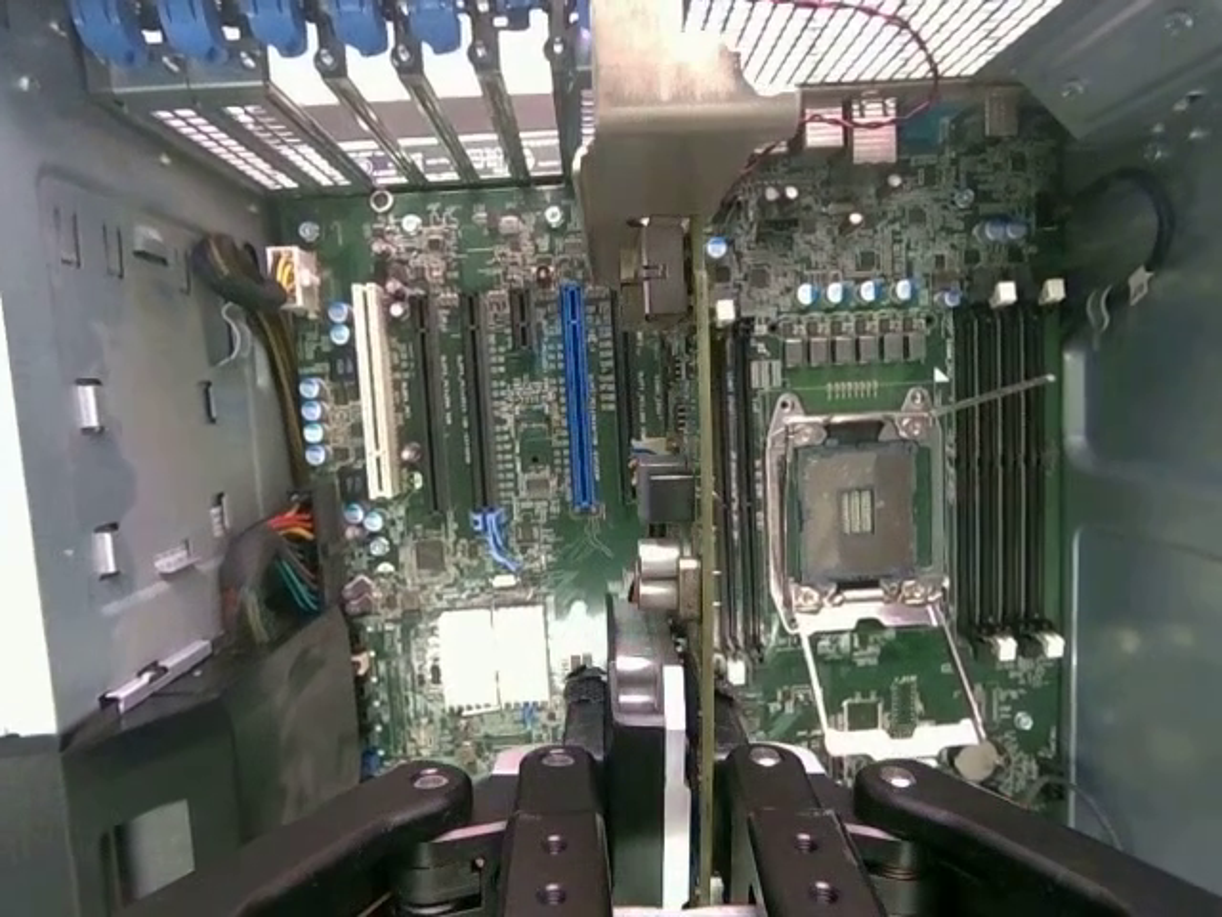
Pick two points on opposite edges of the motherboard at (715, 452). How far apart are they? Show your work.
True size ≈ 31.5 cm
Edges: (308, 455), (1056, 450)
Apparent size = √((1056 - 308)² + (455 - 450)²) = 748 px
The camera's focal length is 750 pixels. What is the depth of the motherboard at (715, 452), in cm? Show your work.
Distance from the camera = focal length × true size / apparent size = 750 × 31.5 / 748 = 31.6 cm
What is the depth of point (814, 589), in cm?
32.1
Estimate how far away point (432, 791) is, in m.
0.10
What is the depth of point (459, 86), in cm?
21.1
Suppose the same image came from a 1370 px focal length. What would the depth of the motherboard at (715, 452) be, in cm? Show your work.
Distance from the camera = focal length × true size / apparent size = 1370 × 31.5 / 748 = 57.7 cm
